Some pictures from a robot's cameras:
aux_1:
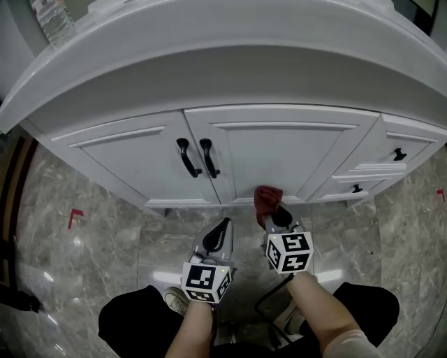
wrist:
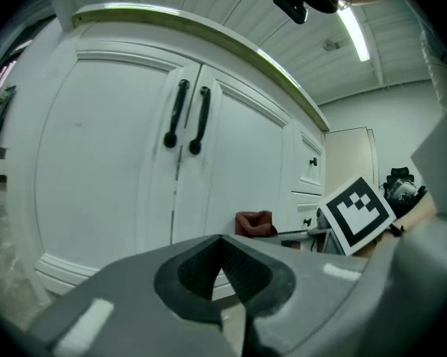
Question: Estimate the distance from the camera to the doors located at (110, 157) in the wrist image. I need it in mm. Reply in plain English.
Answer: The depth is 115 mm.

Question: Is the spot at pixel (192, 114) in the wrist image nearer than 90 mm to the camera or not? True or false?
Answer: False.

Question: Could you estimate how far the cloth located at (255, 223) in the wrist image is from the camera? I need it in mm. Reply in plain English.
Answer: Looks like 193 mm.

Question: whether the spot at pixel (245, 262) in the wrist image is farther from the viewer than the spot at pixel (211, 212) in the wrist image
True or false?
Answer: False.

